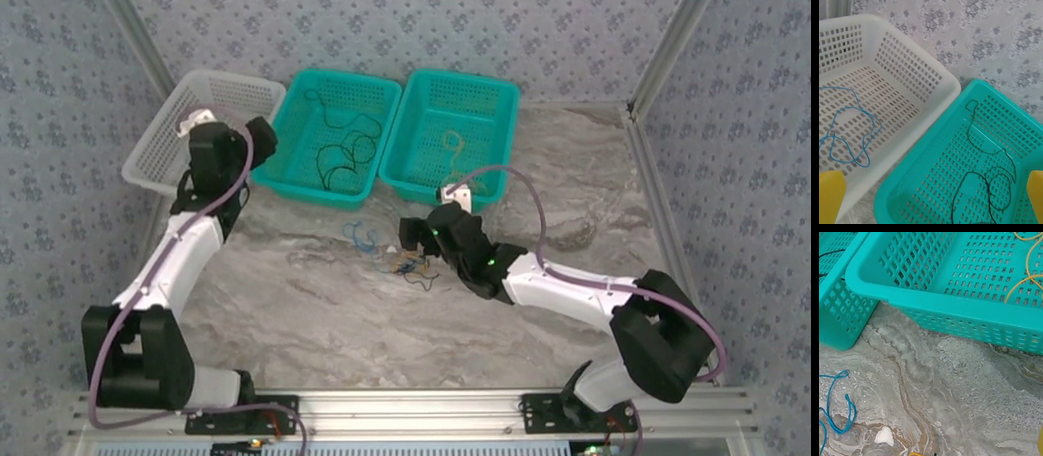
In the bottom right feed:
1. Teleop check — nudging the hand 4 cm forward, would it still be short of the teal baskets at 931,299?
yes
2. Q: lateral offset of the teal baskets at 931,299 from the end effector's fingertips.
right 0.3 cm
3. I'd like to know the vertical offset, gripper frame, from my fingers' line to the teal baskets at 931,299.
up 3.7 cm
